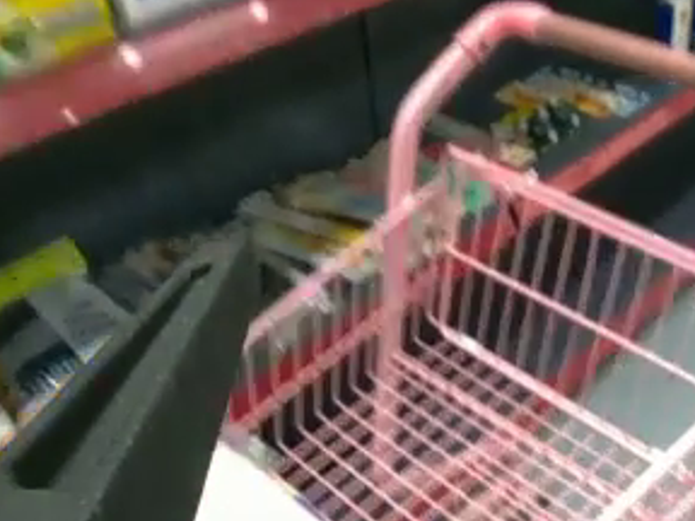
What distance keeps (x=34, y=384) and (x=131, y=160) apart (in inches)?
12.68

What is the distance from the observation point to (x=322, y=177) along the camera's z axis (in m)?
1.22

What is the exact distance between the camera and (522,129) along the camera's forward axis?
1.29 metres

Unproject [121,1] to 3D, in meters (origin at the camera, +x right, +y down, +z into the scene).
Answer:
(-0.185, -0.219, 0.723)

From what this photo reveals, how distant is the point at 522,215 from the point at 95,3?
26.15 inches

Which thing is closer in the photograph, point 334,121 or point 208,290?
point 208,290

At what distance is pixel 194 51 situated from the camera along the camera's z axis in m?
0.75

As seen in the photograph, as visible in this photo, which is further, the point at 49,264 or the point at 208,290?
the point at 49,264

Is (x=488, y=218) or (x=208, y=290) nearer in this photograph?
(x=208, y=290)

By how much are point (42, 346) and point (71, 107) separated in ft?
1.04

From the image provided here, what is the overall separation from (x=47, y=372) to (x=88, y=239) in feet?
0.78

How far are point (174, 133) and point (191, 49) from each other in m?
0.36

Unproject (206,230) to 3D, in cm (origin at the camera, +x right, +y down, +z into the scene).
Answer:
(-19.0, -4.0, 116.4)

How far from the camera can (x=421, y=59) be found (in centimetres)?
128.8

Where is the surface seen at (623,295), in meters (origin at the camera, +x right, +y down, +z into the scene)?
(0.541, 0.069, 1.487)

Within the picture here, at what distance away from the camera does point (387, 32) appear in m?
1.23

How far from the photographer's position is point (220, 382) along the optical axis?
119 mm

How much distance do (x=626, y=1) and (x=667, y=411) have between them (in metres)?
0.83

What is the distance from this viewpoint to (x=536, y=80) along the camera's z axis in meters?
1.38

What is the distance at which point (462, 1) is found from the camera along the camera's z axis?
4.230 feet

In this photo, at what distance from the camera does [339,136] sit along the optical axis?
1260 millimetres
